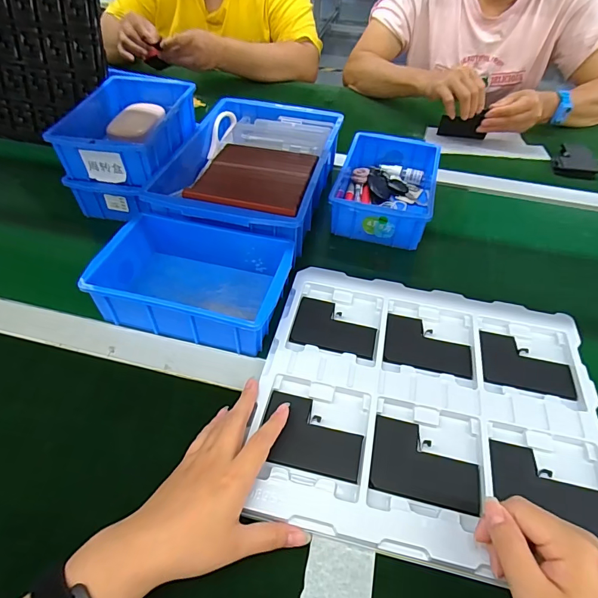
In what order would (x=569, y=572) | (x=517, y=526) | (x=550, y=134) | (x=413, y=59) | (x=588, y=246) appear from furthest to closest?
(x=413, y=59), (x=550, y=134), (x=588, y=246), (x=517, y=526), (x=569, y=572)

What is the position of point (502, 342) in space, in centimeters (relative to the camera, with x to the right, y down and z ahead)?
(22.3, 4.8, 44.6)

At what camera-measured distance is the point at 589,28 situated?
2.795 ft

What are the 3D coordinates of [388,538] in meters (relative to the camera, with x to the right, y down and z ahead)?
(0.068, 0.182, 0.309)

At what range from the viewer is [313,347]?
429mm

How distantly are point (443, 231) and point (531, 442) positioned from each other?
331 millimetres

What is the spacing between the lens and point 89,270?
43.3cm

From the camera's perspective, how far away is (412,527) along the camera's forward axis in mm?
314

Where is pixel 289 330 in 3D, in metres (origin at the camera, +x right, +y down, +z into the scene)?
(-0.010, 0.034, 0.440)

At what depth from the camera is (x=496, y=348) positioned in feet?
1.443

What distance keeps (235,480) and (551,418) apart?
0.968 ft

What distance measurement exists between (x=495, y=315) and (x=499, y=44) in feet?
2.616

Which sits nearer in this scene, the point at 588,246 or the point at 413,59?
the point at 588,246

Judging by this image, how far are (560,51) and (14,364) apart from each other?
1186 millimetres

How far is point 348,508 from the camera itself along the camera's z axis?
12.70 inches

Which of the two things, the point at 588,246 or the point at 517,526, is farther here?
the point at 588,246

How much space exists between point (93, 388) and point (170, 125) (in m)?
0.374

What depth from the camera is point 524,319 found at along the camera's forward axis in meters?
0.465

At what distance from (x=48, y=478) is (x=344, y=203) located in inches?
17.33

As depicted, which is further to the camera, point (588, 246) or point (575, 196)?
point (575, 196)

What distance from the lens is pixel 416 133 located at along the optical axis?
0.810 m

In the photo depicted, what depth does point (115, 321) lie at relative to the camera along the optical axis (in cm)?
45.5

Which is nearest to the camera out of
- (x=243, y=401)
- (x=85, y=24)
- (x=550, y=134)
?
(x=243, y=401)
